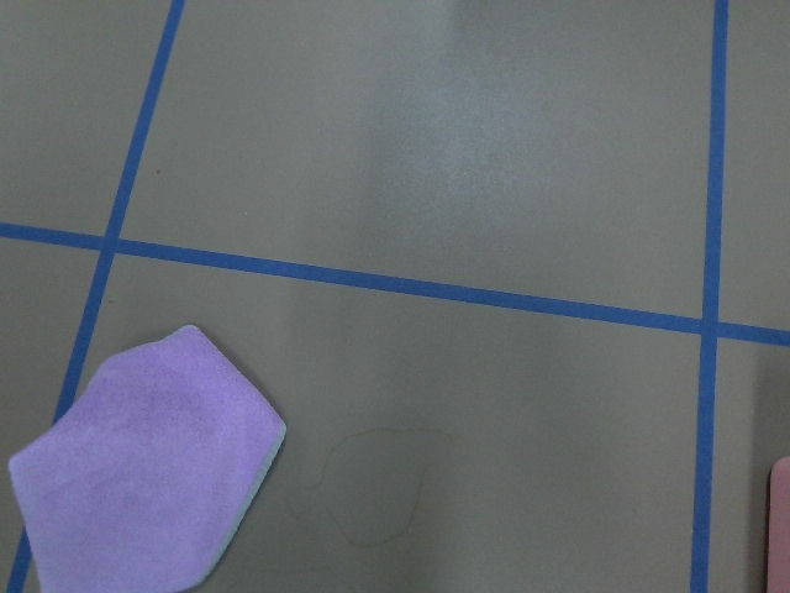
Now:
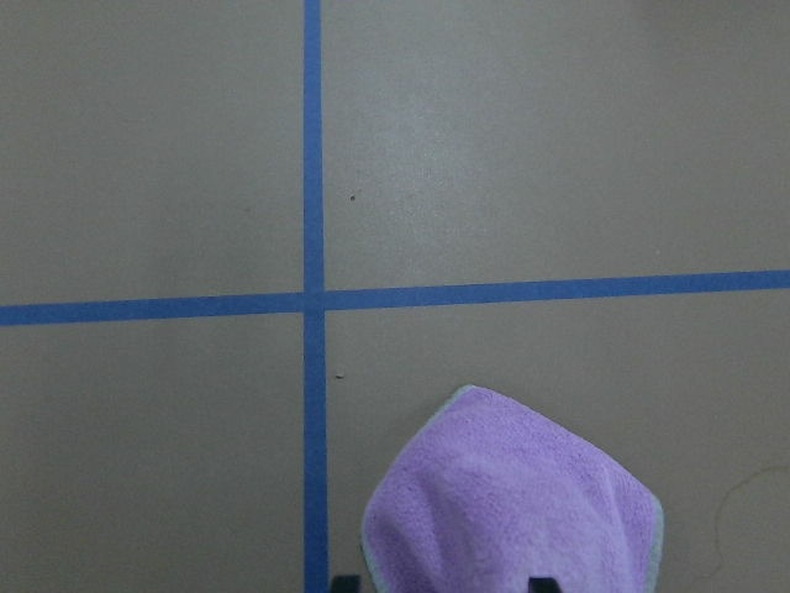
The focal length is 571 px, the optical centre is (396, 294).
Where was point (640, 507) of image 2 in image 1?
[264, 430]
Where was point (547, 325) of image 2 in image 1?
[266, 293]
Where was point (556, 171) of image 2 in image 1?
[318, 175]
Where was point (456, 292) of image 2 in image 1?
[209, 256]
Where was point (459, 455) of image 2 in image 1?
[117, 367]
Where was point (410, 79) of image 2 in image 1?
[232, 80]
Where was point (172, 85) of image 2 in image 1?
[57, 61]
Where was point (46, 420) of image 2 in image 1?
out of view
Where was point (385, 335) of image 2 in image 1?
[150, 278]
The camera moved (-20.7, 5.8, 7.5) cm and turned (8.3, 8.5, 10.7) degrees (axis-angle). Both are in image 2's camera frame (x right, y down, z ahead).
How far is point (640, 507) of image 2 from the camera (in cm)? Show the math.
Match in image 1: (264, 430)
Lens distortion: small
Corrected for the turn = (264, 430) rotated by (-8.3, -8.5, -10.7) degrees = (201, 563)
Shift in x = 201 - 640 = -439 px
Pixels from centre = 201 - 396 = -195 px
Depth = (focal length × move right - pixels from centre × move ahead) / shift = (571 × (-20.7) - (-195) × 7.5) / (-439) = (-11819.7 - (-1462.5)) / (-439) = -10357.2 / (-439) = 23.6 cm
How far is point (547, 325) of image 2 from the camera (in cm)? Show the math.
Match in image 1: (266, 293)
Lens distortion: small
Corrected for the turn = (266, 293) rotated by (-8.3, -8.5, -10.7) degrees = (181, 412)
Shift in x = 181 - 547 = -366 px
Pixels from centre = 181 - 396 = -215 px
Depth = (focal length × move right - pixels from centre × move ahead) / shift = (571 × (-20.7) - (-215) × 7.5) / (-366) = (-11819.7 - (-1612.5)) / (-366) = -10207.2 / (-366) = 27.9 cm
